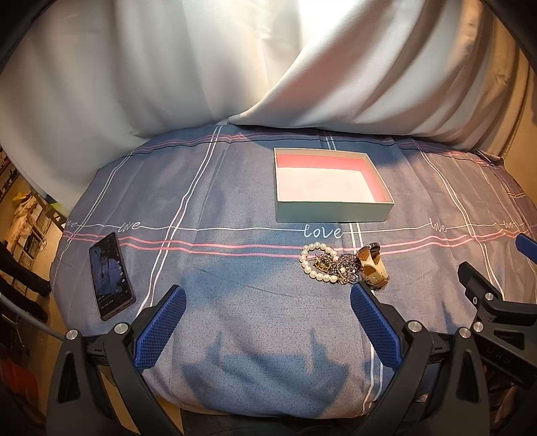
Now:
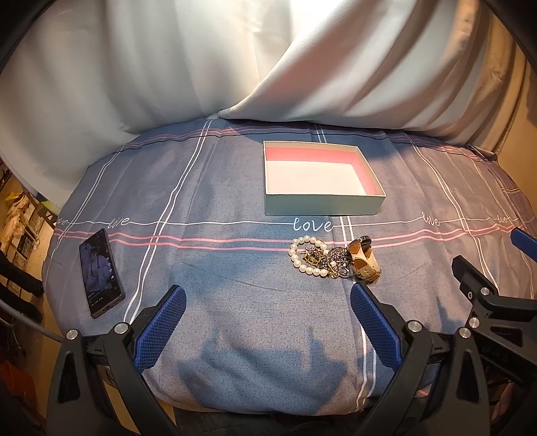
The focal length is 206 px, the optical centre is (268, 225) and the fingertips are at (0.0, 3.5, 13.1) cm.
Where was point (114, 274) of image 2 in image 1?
[125, 277]
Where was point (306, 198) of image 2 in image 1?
[317, 205]
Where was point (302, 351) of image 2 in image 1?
[311, 355]
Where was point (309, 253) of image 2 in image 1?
[319, 260]
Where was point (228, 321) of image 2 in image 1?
[239, 326]
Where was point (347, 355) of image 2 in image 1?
[355, 359]
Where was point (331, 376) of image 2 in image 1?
[339, 380]
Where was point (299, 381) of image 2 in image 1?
[308, 385]
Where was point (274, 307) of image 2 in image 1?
[285, 312]
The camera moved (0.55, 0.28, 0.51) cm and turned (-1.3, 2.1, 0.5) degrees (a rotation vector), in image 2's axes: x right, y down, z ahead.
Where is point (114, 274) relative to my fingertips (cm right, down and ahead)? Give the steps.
Same point in image 1: (125, 277)
Lens distortion: too large to triangulate
Estimated depth ≈ 24.8 cm
Right of the camera ≈ -23.8 cm
Down from the camera ≈ 7.5 cm
From the fingertips = (right, down, depth) - fingertips = (-23.8, 7.5, 24.8) - (0.0, 3.5, 13.1) = (-23.8, 4.0, 11.7) cm
Between the fingers? no
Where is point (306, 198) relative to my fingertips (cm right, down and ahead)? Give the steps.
Same point in image 1: (317, 205)
Lens distortion: small
Corrected for the turn = (317, 205) rotated by (1.3, -2.1, -0.5) degrees = (309, 200)
Shift in x = 309 - 306 = 3 px, too small to triangulate
Estimated depth ≈ 29.8 cm
Right of the camera ≈ 5.7 cm
Down from the camera ≈ -4.1 cm
From the fingertips = (right, down, depth) - fingertips = (5.7, -4.1, 29.8) - (0.0, 3.5, 13.1) = (5.7, -7.6, 16.7) cm
Between the fingers? no
